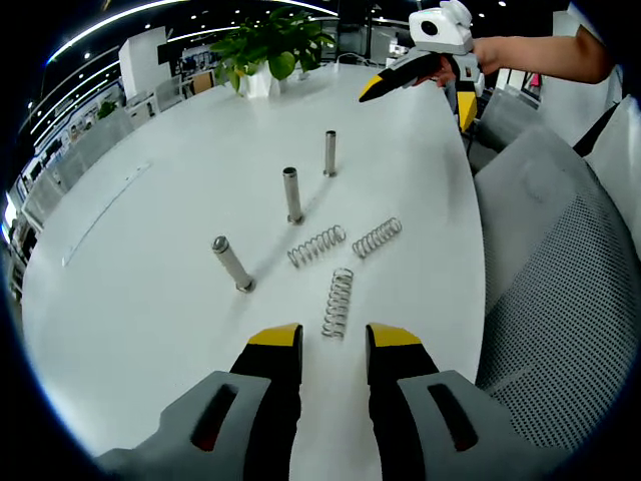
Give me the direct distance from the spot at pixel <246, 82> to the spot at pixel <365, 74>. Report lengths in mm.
They're about 745 mm apart.
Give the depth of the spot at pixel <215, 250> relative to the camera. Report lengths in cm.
Around 11.6 cm.
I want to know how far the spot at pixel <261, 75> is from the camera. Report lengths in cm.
That's 46.7 cm.
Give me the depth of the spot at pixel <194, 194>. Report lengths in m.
The depth is 0.237 m.
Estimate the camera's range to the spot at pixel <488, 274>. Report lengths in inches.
Close to 7.8 in.
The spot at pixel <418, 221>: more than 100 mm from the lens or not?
Yes.
